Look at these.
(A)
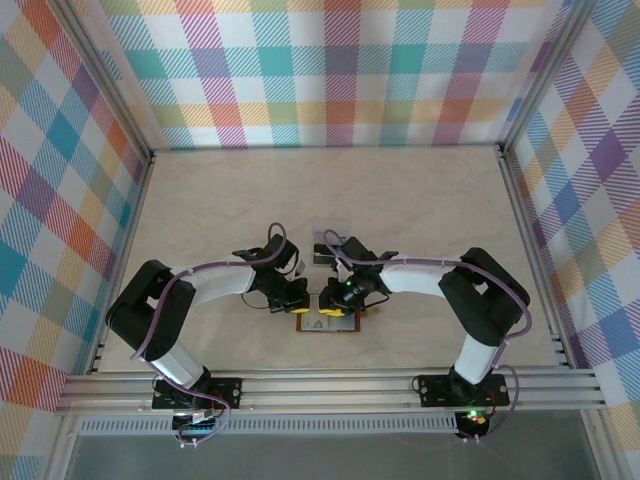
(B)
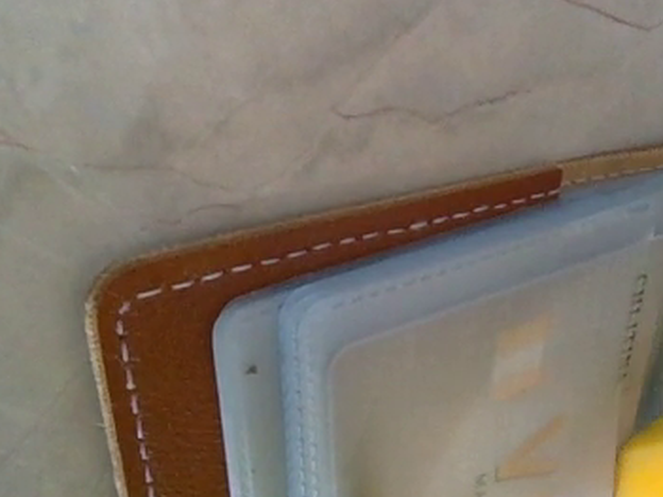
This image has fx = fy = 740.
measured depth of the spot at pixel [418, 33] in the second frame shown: 8 cm
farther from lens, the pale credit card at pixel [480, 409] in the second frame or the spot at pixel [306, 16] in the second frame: The pale credit card at pixel [480, 409] in the second frame
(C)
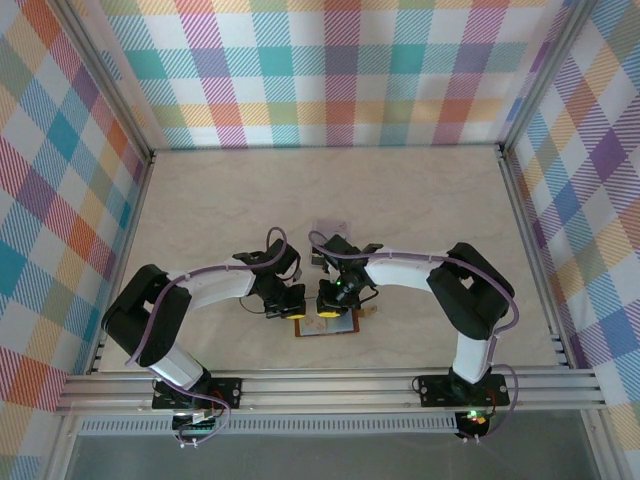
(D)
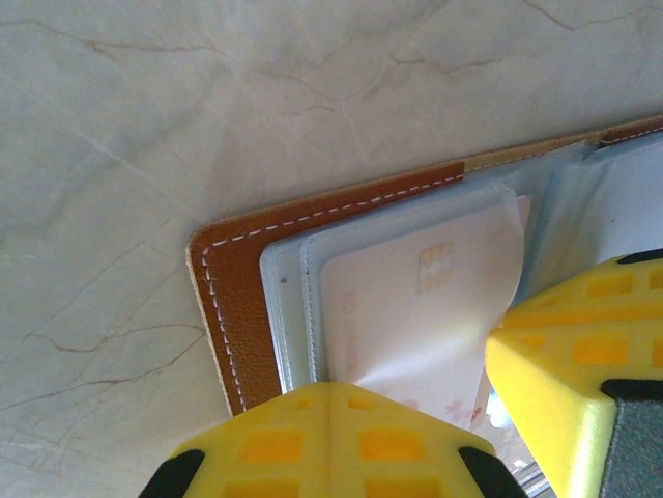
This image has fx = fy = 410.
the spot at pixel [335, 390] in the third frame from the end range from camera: 8 cm
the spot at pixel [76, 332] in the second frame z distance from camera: 7 cm
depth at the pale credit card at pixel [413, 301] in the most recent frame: 9 cm
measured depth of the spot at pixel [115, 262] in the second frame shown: 7 cm
